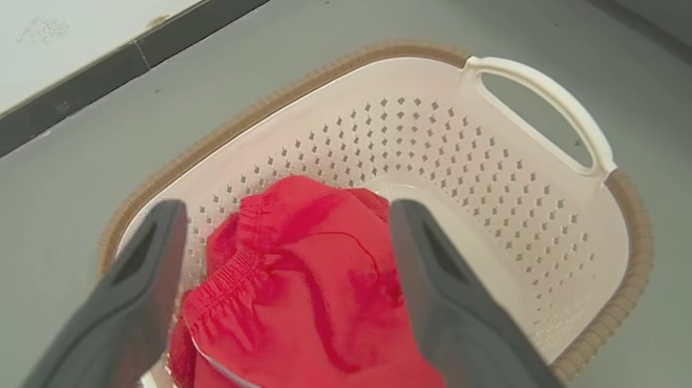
Operator: Could you check which is nearer to the camera, point <85, 280> or the cream basket at <550, 240>?
Robot: the cream basket at <550, 240>
Operator: So how far away from us is point <54, 169> in this picture in cm? A rough figure will do.
Robot: 52 cm
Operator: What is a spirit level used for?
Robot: Checking whether a surface is level
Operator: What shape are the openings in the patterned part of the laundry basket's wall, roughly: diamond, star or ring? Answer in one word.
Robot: Diamond
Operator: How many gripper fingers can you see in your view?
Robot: I can see two gripper fingers.
Operator: Which object, point <379, 278> or point <601, 54>, has more distance to the camera?
Robot: point <601, 54>
Operator: If you measured from the camera, would point <629, 149> or point <351, 249> be closer?
Robot: point <351, 249>
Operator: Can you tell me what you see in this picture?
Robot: Two gripper fingers are reaching over a cream plastic basket with a brown rim that holds a piece of red clothing, on a grey floor.
